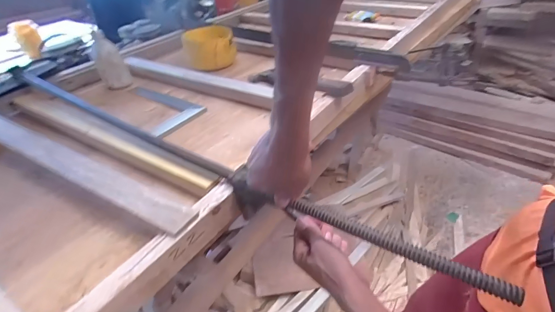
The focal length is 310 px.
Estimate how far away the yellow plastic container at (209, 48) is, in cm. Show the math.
Edge pixels: (182, 48), (236, 48)
Actual span ≈ 17.1 cm
Span in the image = 236 − 182 = 54 px
Depth = focal length × actual span / span in the image = 310 × 17.1 / 54 = 98.2 cm
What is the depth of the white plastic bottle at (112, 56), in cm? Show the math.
Edge pixels: (93, 30), (122, 88)
Actual span ≈ 19.2 cm
Span in the image = √((122 − 93)² + (88 − 30)²) = 65 px
Depth = focal length × actual span / span in the image = 310 × 19.2 / 65 = 91.6 cm
